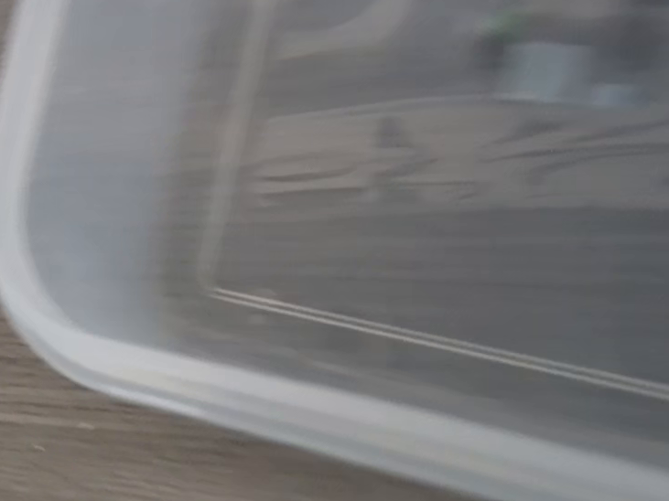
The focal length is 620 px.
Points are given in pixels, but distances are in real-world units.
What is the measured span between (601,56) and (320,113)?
0.05 meters

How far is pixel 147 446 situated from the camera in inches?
5.56

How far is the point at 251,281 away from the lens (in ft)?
0.48

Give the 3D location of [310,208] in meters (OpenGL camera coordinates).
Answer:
(-0.007, 0.009, -0.150)

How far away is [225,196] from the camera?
151 millimetres

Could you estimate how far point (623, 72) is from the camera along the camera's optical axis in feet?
0.50

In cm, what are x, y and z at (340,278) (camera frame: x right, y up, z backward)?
(0.0, -0.6, -14.7)

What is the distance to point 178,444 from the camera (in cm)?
14.1

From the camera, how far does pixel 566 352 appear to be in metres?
0.14

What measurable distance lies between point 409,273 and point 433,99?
0.04m

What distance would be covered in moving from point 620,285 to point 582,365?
0.63 inches

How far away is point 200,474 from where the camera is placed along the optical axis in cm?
14.0

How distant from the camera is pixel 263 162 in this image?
0.500 ft

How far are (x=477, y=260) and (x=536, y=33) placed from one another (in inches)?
1.80

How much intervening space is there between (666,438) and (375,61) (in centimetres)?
9.2

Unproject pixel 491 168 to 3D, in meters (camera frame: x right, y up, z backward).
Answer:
(0.030, 0.015, -0.151)

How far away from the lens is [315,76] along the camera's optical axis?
0.510 feet

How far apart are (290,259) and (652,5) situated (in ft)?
0.27
